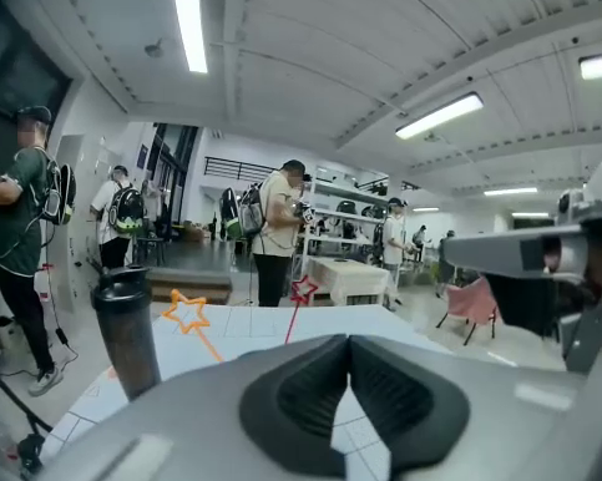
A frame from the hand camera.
Give an estimate of the distance between the orange star at <186, 310> and point <461, 299>. (Unit: metres) A rough figure will do.
My estimate is 2.4 m.
Give an estimate of the distance between point <494, 186> and point <291, 278>. (Unit: metres) A rough figure will do.
My estimate is 5.1 m.
Give an estimate of the distance between point <323, 151> and point <303, 107>. (Unit: metres) A rough figure will do.
My estimate is 1.0 m.
Give an estimate of the distance between point <440, 122> and point <315, 273>. (Unit: metres) A rough figure will do.
My estimate is 2.3 m.
Out of the orange star at <186, 310> and point <303, 107>, which is closer in?
Closer: the orange star at <186, 310>
Point <323, 151> or point <440, 122>, which one's closer?
Point <440, 122>, I think.
